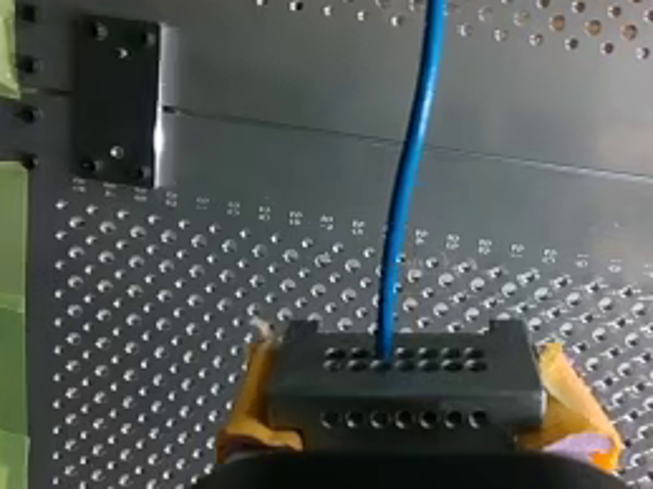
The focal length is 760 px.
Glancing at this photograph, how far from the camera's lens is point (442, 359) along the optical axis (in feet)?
0.388

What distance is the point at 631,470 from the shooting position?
1.570ft

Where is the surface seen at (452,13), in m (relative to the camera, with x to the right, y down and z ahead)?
(0.072, -0.132, 0.434)

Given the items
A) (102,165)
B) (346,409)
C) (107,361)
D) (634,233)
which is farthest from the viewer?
(107,361)

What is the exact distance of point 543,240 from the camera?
1.493ft

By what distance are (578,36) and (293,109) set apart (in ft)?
0.562

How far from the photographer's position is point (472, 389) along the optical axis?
0.110 meters

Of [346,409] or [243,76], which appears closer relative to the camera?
[346,409]

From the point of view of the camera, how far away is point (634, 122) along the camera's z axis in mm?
430

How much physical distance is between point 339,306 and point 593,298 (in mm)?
160

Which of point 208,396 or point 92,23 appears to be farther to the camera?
point 208,396

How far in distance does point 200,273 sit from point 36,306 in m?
0.116

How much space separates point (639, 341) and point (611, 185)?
0.331 ft

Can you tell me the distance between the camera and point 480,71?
43.9cm

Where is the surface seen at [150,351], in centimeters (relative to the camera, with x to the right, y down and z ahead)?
(-11.8, 7.2, 52.0)

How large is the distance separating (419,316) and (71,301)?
23.1 centimetres

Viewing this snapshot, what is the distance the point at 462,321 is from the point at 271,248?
13.1 centimetres

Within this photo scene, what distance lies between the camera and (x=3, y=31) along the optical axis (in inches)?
19.00

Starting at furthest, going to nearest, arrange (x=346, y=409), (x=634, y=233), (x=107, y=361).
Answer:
(x=107, y=361) > (x=634, y=233) > (x=346, y=409)

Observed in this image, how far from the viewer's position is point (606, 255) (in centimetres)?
45.0

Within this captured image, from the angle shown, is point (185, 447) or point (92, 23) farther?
point (185, 447)

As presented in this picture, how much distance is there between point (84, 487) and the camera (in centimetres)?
55.5

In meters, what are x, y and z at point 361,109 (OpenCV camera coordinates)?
(0.021, -0.081, 0.457)
